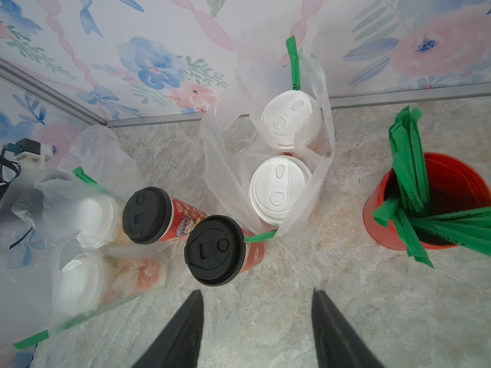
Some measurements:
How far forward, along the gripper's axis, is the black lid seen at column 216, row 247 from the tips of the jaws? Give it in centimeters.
Around 14.7 centimetres forward.

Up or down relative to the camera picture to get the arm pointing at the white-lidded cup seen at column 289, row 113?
Move the hand up.

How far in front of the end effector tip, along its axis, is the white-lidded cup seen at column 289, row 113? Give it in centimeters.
Still 24.0 centimetres.

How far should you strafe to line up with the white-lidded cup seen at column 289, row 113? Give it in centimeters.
3.7 centimetres right to line up with the white-lidded cup seen at column 289, row 113.

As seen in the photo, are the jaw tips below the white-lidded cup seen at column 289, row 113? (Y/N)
Y.

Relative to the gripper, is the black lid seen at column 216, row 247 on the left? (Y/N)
Y

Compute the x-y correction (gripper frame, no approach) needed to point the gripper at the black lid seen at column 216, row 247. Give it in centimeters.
Aligning the claw with the black lid seen at column 216, row 247 in gripper coordinates takes 6.2 centimetres left and 10.4 centimetres down.

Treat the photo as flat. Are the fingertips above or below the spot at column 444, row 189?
In the photo, the fingertips are below the spot at column 444, row 189.

